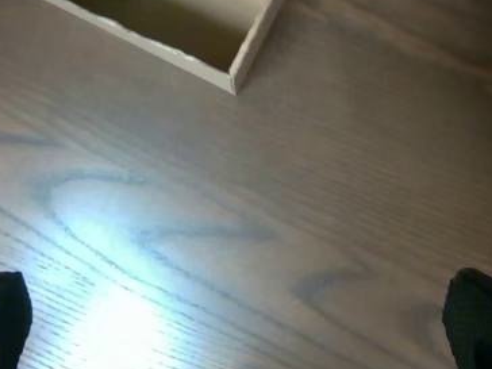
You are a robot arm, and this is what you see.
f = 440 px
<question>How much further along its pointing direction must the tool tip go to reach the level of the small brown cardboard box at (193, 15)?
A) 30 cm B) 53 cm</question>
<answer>A)</answer>
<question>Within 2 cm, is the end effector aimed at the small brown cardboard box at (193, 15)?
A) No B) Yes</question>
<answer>A)</answer>
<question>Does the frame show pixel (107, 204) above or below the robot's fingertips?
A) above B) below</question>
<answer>A)</answer>
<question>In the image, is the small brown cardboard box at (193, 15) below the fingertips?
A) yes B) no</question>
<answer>B)</answer>
